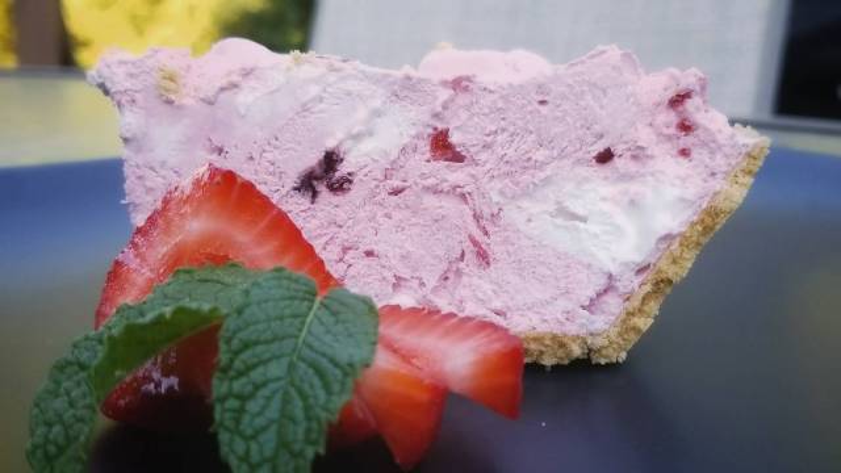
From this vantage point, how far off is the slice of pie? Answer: 24.8 cm.
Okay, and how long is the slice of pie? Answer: 10.7 cm.
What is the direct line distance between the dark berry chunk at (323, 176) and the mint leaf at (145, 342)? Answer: 6.4 cm.
